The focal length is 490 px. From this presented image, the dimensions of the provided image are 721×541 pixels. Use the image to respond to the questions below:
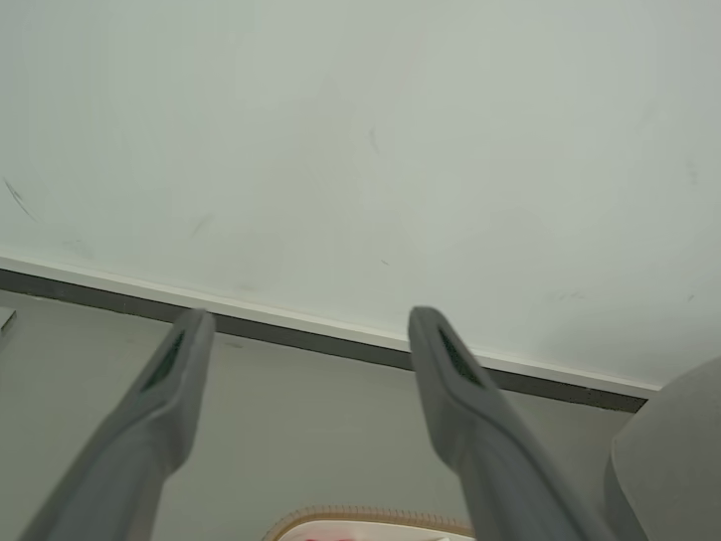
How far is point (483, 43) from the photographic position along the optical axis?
59.0 cm

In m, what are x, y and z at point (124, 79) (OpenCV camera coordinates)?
(-0.292, -0.240, 0.576)

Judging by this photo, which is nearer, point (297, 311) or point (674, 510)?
point (674, 510)

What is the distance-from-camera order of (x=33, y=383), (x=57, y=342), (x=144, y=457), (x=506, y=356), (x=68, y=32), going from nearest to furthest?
(x=144, y=457) → (x=68, y=32) → (x=33, y=383) → (x=57, y=342) → (x=506, y=356)

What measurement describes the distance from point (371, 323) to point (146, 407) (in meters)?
0.74

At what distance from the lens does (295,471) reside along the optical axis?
631mm

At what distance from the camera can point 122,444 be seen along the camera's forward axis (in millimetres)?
69

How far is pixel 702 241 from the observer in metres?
0.76

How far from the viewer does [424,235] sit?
0.72 m

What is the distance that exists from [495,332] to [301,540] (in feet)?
1.65

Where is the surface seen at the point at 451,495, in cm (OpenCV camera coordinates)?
(12.7, 31.3, 67.9)

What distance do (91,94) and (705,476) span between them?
2.741ft

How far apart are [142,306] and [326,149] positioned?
39.2 cm

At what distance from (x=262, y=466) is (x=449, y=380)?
604mm

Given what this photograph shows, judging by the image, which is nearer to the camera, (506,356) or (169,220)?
(169,220)

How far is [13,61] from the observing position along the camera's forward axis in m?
0.55

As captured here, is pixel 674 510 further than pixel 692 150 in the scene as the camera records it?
No

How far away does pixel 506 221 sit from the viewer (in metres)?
0.72

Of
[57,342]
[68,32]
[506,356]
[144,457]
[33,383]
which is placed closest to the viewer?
[144,457]

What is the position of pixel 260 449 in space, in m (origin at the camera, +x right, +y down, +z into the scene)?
(-0.135, 0.243, 0.641)

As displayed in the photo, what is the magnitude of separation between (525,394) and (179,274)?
636 millimetres

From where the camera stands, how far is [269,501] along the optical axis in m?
0.58

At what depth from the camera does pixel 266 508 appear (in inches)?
22.69
